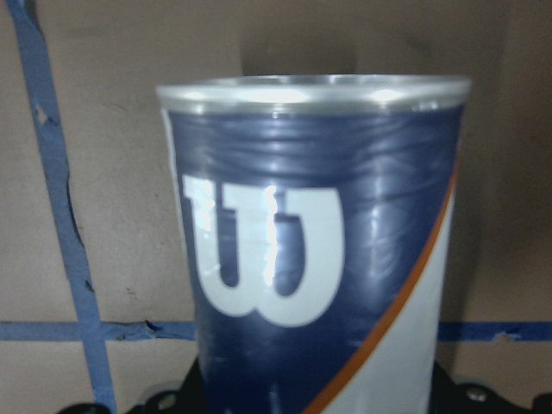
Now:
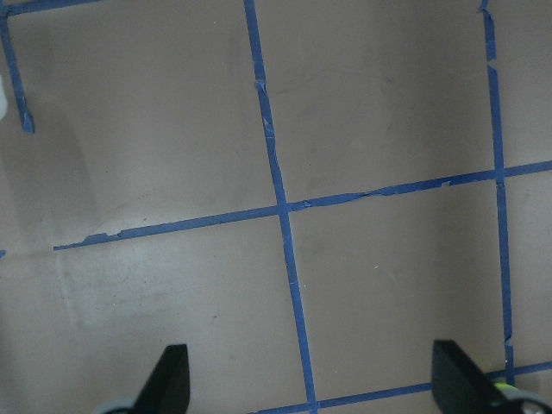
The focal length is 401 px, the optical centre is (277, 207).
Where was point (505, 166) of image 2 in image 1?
out of view
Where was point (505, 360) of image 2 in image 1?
out of view
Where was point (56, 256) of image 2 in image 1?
out of view
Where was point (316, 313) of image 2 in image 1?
out of view
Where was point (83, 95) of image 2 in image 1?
out of view
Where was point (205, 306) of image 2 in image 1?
out of view
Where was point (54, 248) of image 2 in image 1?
out of view
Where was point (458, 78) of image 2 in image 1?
out of view
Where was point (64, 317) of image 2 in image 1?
out of view
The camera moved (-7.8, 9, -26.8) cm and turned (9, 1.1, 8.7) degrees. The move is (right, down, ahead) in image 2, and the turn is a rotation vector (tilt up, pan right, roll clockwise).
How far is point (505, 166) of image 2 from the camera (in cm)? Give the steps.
Same point in image 1: out of view, so can't triangulate
Depth ≈ 43.0 cm
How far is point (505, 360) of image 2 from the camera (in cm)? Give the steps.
Same point in image 1: out of view, so can't triangulate
Depth ≈ 47.1 cm
